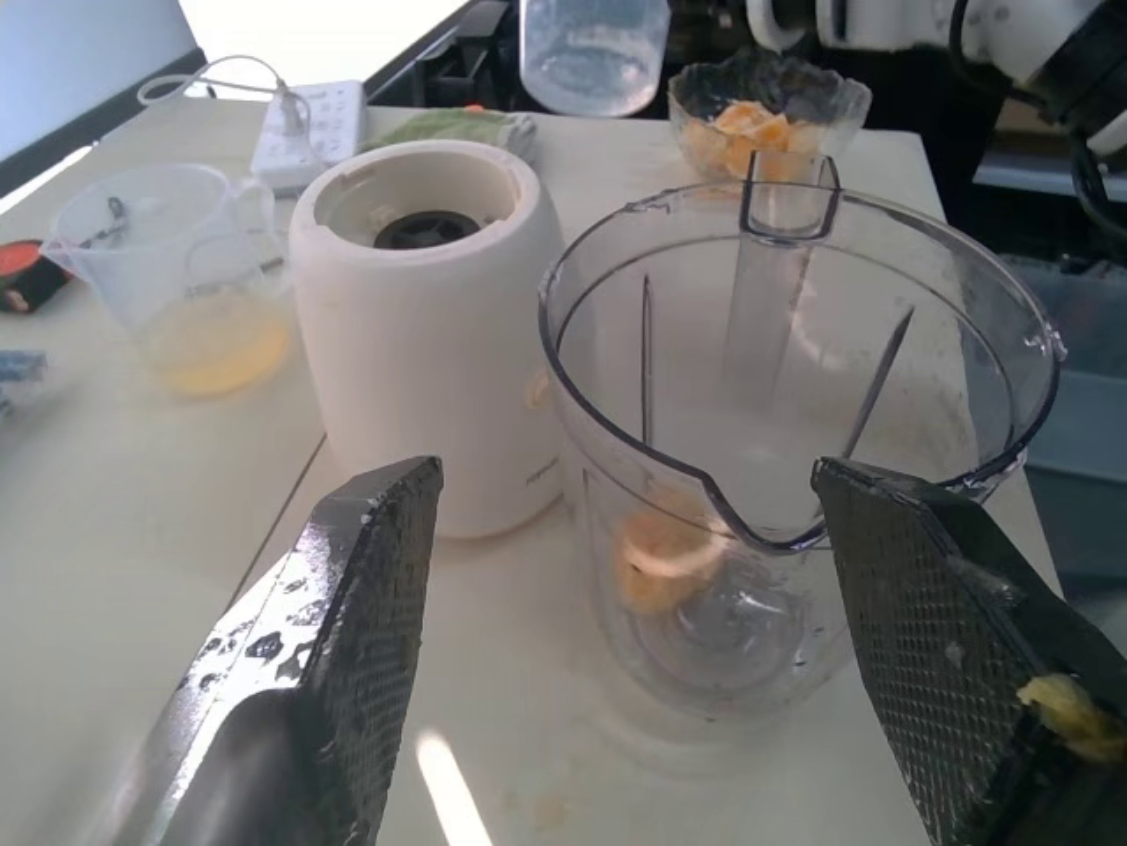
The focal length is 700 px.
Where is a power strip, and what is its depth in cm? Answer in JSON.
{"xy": [284, 163], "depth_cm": 58.6}
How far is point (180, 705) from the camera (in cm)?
5.5
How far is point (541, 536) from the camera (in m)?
0.35
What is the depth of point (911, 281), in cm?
21.2
